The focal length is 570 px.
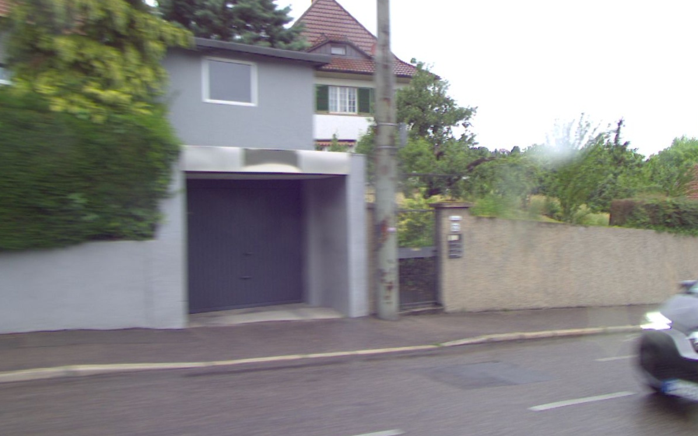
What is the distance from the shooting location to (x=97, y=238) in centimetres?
779

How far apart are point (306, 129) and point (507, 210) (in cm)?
460

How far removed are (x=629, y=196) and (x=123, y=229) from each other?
39.7 ft

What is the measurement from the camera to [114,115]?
7.92 metres

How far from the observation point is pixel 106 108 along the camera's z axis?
7.93 m

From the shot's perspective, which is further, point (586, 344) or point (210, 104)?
point (210, 104)

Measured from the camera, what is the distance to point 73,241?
25.1 ft

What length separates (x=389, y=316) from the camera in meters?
9.70

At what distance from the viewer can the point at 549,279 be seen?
40.9ft

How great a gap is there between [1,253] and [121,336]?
1781mm

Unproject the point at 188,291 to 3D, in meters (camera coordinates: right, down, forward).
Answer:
(-2.76, 1.21, 9.78)

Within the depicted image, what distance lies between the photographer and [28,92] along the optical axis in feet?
24.8

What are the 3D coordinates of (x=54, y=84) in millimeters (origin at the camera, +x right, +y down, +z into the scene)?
(-4057, -1760, 7956)

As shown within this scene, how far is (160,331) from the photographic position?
7.91 metres

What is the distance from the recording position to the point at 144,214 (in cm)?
807

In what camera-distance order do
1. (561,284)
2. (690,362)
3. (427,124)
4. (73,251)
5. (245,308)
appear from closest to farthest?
1. (690,362)
2. (73,251)
3. (245,308)
4. (561,284)
5. (427,124)

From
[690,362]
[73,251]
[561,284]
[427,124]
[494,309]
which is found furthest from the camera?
[427,124]

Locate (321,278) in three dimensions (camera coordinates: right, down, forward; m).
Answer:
(-0.50, 1.09, 10.58)

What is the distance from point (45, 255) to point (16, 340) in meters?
1.10

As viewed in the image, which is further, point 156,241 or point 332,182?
point 332,182

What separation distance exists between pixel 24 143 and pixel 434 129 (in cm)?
2307

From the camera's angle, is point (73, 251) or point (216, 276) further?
point (216, 276)

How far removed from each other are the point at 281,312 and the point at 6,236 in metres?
4.08
